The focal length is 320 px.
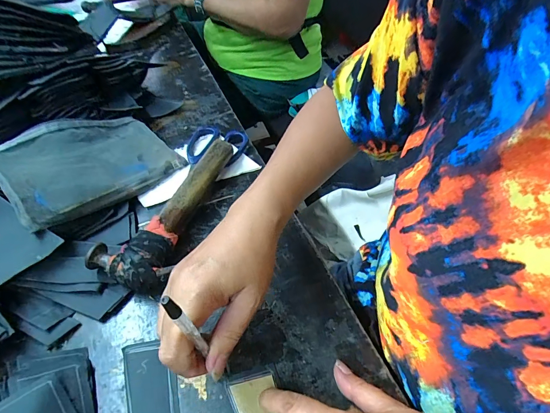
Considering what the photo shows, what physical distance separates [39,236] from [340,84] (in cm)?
36.0

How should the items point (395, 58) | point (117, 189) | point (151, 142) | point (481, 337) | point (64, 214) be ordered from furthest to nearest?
point (151, 142) → point (117, 189) → point (64, 214) → point (395, 58) → point (481, 337)

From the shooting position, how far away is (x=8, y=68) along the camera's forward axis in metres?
0.451

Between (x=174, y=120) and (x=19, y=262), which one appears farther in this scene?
(x=174, y=120)

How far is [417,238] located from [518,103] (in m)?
0.089

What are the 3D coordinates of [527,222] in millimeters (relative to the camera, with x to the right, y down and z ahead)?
(128, 8, 166)

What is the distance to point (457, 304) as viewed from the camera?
0.193 metres

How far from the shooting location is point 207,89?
596 millimetres

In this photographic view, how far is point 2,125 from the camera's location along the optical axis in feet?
1.461

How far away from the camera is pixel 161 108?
0.560 metres

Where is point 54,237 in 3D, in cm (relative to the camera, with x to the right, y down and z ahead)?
(-24.0, 3.4, 34.1)

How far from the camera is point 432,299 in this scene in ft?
0.680

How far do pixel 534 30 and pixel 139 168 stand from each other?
423 mm

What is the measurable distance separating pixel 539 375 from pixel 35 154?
49.3 cm

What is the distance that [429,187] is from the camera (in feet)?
0.662

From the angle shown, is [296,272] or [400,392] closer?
[400,392]

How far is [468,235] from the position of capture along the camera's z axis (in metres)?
0.181

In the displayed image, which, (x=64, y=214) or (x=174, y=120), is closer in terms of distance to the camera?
(x=64, y=214)

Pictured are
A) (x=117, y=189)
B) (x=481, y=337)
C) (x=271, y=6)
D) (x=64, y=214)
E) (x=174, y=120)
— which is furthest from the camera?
(x=271, y=6)

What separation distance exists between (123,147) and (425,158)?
1.294 ft

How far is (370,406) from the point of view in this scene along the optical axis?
0.769 feet

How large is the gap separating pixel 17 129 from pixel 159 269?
1.122 ft

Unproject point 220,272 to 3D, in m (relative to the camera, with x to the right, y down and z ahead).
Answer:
(-0.039, 0.047, 0.226)
